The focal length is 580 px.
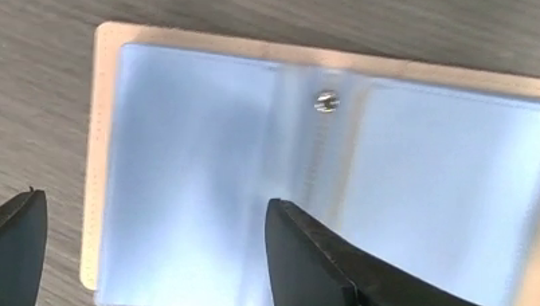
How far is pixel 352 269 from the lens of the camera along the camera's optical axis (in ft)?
0.33

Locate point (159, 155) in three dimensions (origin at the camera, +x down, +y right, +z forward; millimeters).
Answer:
(1, -39, 199)

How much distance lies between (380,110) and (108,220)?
0.10 metres

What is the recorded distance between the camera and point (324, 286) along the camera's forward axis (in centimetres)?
9.8

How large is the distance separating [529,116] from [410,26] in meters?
0.04

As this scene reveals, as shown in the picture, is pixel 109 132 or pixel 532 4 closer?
pixel 532 4

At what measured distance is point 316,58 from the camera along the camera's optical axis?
0.19 meters

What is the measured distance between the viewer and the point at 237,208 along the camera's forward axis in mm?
199

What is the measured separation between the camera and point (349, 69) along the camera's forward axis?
0.19m

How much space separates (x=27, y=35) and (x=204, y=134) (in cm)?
7.7

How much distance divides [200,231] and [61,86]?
7.4 centimetres

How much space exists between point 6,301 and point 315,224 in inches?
2.54

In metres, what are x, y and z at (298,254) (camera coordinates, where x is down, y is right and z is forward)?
(0.019, 0.005, 0.114)

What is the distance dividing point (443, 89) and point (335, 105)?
0.03 meters

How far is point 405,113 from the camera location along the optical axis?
186 mm

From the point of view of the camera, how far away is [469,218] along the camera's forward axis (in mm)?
191

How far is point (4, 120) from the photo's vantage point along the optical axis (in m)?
0.21

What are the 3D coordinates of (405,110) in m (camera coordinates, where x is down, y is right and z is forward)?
(-0.013, 0.040, 0.186)

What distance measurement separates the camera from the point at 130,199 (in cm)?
20.4

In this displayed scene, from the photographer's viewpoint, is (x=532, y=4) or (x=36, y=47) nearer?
(x=532, y=4)
